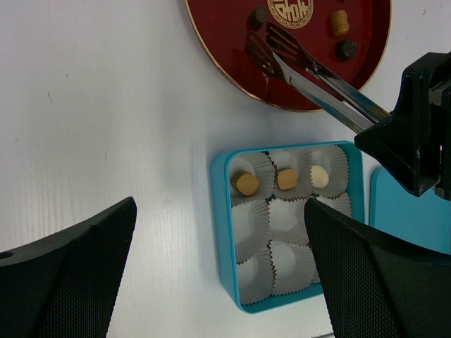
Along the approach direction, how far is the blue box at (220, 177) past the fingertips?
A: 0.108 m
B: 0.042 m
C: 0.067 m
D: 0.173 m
A
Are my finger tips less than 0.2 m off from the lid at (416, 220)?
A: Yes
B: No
B
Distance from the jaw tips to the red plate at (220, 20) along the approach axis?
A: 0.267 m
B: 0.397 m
A
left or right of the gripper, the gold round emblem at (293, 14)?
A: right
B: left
A
